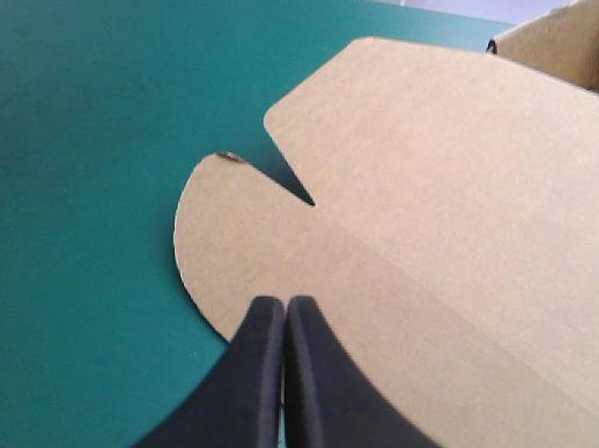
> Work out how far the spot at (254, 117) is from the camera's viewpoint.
Around 510mm
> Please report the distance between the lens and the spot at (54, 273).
Around 367mm
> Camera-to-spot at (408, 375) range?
Around 296mm
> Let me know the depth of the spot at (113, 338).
Around 334mm
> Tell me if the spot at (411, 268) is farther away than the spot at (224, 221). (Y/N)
N
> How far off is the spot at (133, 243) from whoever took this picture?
Around 390mm
